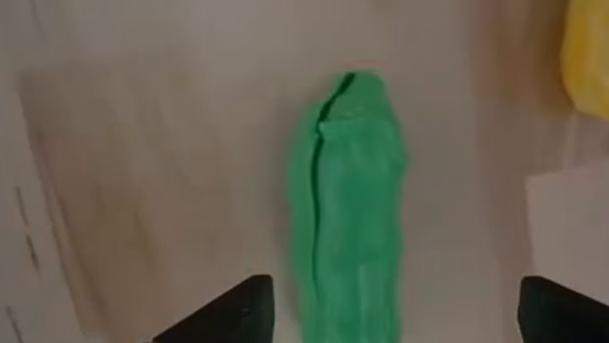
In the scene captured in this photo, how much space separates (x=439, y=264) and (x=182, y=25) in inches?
4.11

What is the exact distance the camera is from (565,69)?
150 mm

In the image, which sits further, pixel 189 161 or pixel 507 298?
pixel 507 298

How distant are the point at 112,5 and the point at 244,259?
0.076 meters

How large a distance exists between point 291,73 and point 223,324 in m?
0.087

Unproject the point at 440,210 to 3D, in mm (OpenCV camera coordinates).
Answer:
(44, 13, 165)

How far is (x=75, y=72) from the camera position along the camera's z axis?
0.464ft

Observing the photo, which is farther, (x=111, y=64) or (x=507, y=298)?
(x=507, y=298)

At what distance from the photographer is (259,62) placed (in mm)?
149

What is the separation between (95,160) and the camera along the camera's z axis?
5.70 inches

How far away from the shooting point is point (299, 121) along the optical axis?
153 millimetres

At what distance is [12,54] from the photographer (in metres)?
0.138

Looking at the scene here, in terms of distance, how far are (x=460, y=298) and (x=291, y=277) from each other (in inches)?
2.29

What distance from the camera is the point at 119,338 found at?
152 millimetres

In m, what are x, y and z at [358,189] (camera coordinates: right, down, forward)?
(0.014, 0.005, 0.136)

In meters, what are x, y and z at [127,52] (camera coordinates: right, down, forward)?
(-0.045, -0.030, 0.143)

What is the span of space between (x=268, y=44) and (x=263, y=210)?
0.152 feet

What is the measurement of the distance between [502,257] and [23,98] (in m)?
0.148

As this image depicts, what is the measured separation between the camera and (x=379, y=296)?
0.144m

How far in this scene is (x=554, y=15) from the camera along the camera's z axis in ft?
0.534
